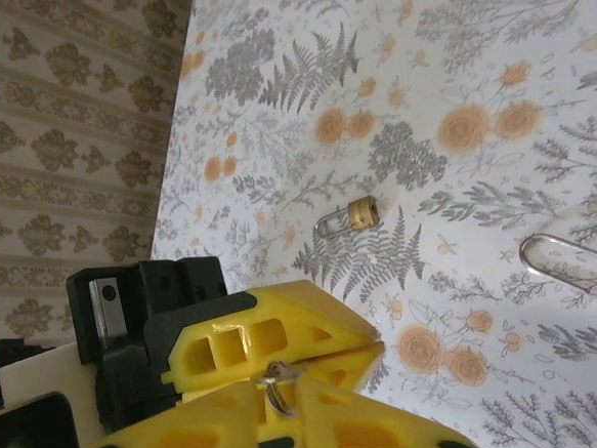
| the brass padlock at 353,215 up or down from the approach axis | down |
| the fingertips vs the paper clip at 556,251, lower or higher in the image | lower |
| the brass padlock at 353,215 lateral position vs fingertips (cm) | 8.2 right |
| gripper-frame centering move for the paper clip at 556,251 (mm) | 206 right; 53 down |
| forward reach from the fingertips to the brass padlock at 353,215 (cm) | 30.2 |
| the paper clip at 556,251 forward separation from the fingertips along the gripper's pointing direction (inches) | 7.4 |
